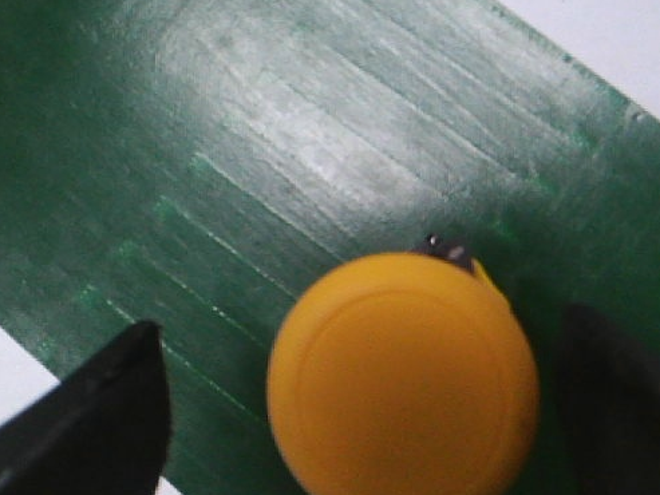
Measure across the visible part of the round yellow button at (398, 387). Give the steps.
Actual size ≈ 4.5 cm
Opposite edges: (268, 387), (537, 387)
Apparent size = 537 − 268 = 269 px
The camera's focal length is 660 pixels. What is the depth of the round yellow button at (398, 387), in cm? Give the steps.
Distance from the camera = focal length × actual size / apparent size = 660 × 4.5 / 269 = 11.0 cm
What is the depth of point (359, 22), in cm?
17.2
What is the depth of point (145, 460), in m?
0.10
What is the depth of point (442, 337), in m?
0.11
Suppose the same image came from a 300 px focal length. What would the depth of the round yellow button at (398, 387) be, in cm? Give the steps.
Distance from the camera = focal length × actual size / apparent size = 300 × 4.5 / 269 = 5.0 cm
